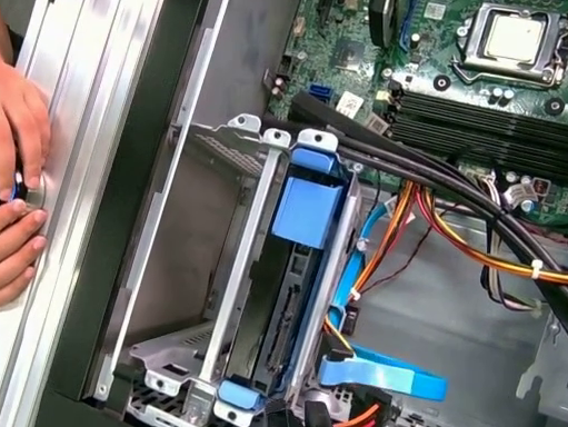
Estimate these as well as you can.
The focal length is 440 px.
**Question:** Tell me how far into the scene the spot at 163,43 sits, measured from the camera.
**Answer:** The spot at 163,43 sits about 19.2 centimeters away.

**Question:** The disk at pixel 290,285 to the spot at 50,424, how far?
**Answer:** Estimated: 12.2 centimeters.

**Question:** Estimate depth: the disk at pixel 290,285.
**Answer:** It's about 18.9 centimeters away.

**Question:** How far away from the viewer does the spot at 227,390 sit?
**Answer:** Depth: 18.1 centimeters.

